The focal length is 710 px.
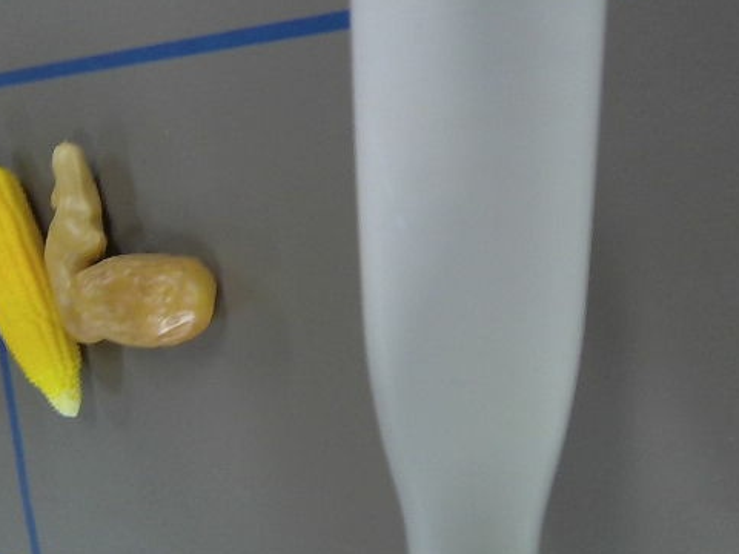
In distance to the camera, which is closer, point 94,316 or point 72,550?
point 94,316

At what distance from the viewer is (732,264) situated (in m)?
0.315

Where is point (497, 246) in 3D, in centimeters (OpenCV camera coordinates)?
(2.0, -0.5, 11.0)

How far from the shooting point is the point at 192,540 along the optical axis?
1.670 feet

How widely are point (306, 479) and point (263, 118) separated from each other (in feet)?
0.735

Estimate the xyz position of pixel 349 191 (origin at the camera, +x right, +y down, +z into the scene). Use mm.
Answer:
(-11, -48, 400)

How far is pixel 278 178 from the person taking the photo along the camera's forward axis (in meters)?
0.422

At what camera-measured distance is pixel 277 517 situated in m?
0.468

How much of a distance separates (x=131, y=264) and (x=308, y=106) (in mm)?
146

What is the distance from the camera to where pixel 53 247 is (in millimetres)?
480

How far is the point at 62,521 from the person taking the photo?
1.887 feet

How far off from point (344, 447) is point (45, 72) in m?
0.324

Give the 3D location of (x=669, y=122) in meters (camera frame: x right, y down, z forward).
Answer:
(0.136, -0.071, 0.316)

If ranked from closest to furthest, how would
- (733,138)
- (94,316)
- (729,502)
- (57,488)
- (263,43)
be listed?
1. (733,138)
2. (729,502)
3. (263,43)
4. (94,316)
5. (57,488)

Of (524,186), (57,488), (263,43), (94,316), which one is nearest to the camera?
(524,186)

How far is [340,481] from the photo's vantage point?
43.9cm

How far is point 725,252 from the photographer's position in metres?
0.315

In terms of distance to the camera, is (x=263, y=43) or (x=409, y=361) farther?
(x=263, y=43)

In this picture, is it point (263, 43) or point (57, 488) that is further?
point (57, 488)

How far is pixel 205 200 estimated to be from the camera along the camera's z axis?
0.450 meters

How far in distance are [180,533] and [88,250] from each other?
0.210m

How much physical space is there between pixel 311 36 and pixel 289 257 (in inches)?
4.99

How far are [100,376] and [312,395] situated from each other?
18.1 cm
